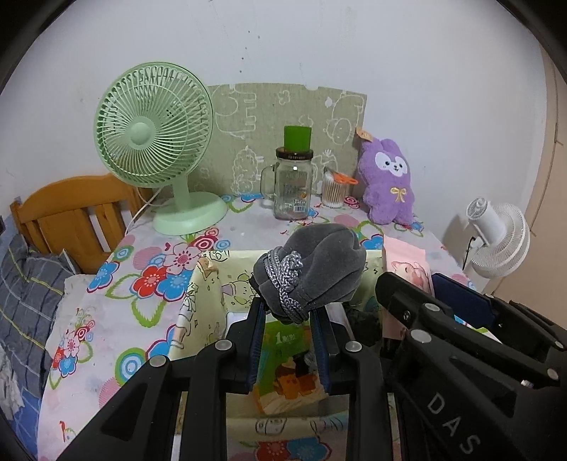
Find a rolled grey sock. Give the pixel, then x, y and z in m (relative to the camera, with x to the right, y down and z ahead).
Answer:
(312,269), at (0.011, 0.009, 0.093)

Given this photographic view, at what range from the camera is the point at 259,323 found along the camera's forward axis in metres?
0.094

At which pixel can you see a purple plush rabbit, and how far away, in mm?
(388, 181), 425 mm

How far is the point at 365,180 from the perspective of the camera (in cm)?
46.1

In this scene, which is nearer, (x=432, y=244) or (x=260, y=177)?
(x=432, y=244)

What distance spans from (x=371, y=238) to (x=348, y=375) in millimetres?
373

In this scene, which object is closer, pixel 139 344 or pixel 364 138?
pixel 139 344

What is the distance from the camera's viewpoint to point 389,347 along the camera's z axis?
10.7cm

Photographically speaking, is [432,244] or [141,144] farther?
[432,244]

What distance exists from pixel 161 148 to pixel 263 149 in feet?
0.905

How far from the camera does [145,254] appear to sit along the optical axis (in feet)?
1.106

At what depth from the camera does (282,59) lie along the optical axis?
1.157 feet

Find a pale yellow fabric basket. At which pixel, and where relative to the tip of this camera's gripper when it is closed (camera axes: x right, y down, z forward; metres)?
(198, 301), offset (-0.070, 0.009, 0.032)

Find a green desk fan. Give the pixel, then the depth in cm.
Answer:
[155, 141], 24.8 cm

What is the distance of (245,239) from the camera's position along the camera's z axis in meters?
0.387

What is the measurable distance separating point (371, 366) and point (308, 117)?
516mm

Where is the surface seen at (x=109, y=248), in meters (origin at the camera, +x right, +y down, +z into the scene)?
(-0.620, 0.003, 0.582)

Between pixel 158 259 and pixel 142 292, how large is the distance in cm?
7.6

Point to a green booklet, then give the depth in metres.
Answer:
(287, 365), 0.141 metres

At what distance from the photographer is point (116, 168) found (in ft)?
0.874

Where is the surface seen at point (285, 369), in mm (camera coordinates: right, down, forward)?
(0, 87, 140)

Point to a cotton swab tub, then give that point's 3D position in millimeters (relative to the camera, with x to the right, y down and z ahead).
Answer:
(335, 187), at (111, -135, 469)

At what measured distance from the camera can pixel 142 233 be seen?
390mm
